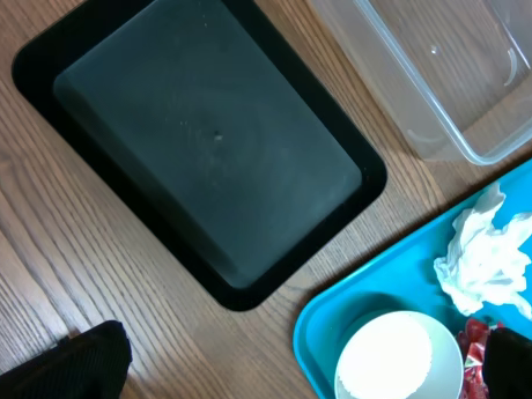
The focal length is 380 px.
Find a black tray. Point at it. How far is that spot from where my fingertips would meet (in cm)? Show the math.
Where the fingertips would meet: at (304, 342), depth: about 9.5 cm
Black tray: at (169, 82), depth: about 33.6 cm
Forward = object depth - fingertip depth = 33.6 - 9.5 = 24.1 cm
Right of the fingertips: about -12.4 cm
Down from the fingertips: about -14.8 cm
Straight-line distance = sqrt(forward^2 + right^2 + down^2) = sqrt(24.1^2 + (-12.4)^2 + (-14.8)^2) = 30.9 cm
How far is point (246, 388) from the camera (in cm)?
35.6
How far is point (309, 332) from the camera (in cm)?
36.4
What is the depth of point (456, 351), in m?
0.35
